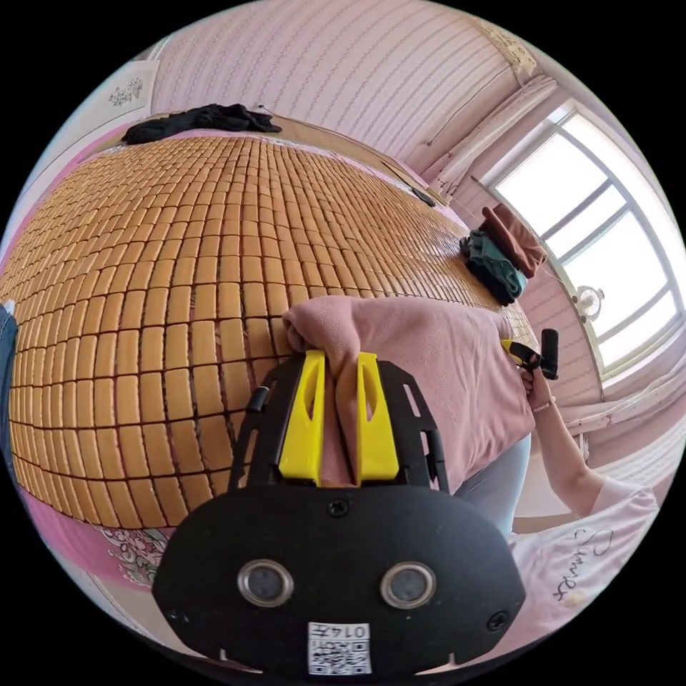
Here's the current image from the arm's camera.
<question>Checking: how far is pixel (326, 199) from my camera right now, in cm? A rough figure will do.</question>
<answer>37 cm</answer>
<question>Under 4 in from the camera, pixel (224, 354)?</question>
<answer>No</answer>
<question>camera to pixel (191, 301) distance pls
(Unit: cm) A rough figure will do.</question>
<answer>16 cm</answer>
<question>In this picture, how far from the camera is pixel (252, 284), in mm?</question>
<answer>193 mm</answer>
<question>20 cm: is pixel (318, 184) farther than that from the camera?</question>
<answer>Yes</answer>
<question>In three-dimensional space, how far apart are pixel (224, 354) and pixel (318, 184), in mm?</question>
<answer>468 mm</answer>
